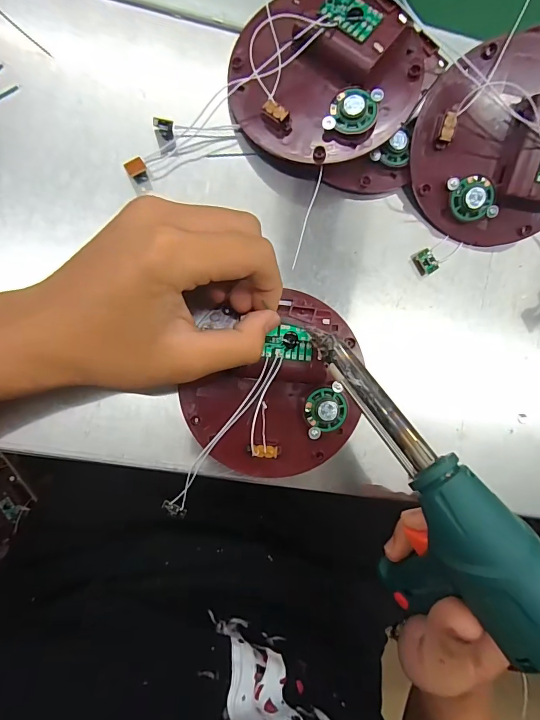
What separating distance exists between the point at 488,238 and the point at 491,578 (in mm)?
220

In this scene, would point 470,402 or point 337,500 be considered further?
point 337,500

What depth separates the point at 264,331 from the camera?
22.1 cm

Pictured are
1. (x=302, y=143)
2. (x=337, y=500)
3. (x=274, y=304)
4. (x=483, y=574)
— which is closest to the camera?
(x=483, y=574)

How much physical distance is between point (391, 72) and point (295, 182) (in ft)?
0.29

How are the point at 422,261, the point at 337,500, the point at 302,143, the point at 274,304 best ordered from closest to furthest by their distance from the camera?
1. the point at 274,304
2. the point at 302,143
3. the point at 422,261
4. the point at 337,500

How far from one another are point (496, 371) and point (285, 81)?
0.815 ft

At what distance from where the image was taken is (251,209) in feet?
0.88

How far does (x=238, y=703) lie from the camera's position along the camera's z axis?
23.3cm

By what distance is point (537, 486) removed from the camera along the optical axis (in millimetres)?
286

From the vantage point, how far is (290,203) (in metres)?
0.28

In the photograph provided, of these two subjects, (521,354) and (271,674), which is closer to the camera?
(271,674)

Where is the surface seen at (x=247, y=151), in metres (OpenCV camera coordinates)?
(-0.016, -0.146, 0.278)

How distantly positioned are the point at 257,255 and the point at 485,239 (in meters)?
0.19

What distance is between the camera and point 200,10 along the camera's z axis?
0.866ft

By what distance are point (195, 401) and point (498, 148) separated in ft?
0.85

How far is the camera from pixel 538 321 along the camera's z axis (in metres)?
0.29

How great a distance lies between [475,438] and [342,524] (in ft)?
0.50

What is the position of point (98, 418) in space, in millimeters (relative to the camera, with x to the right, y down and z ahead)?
(-109, 37, 252)

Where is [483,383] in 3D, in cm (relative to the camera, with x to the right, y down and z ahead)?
(15.3, 1.7, 28.5)

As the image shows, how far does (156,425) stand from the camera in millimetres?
257

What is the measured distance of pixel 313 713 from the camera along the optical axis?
0.25 m

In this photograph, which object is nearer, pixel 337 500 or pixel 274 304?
pixel 274 304
